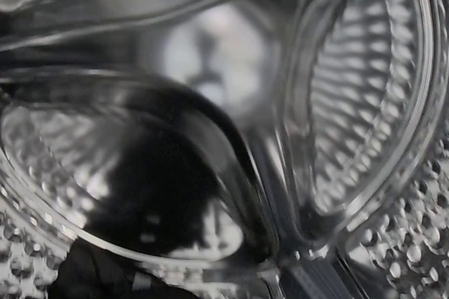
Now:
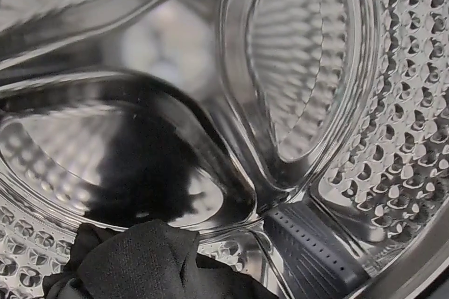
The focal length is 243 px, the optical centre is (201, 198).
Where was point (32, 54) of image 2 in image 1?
[58, 36]
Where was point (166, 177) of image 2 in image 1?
[181, 203]
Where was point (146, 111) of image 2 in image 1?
[174, 128]
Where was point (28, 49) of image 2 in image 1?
[55, 30]
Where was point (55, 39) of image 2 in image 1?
[87, 24]
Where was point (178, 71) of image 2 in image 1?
[222, 89]
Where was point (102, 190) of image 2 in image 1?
[107, 203]
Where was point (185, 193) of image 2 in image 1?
[199, 224]
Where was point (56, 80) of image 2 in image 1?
[81, 73]
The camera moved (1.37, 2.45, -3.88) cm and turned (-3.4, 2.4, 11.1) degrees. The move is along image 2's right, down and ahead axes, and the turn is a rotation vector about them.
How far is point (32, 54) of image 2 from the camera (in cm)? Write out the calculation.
Same point in image 1: (58, 36)
Lens distortion: too large to triangulate
Depth by eye ≈ 17.8 cm
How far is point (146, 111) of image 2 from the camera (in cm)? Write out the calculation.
Same point in image 1: (174, 128)
Lens distortion: small
Corrected for the turn = (174, 128) rotated by (3.4, -2.4, -11.1) degrees = (148, 119)
Shift in y = 119 - 111 = 8 px, too small to triangulate
Depth by eye ≈ 22.8 cm
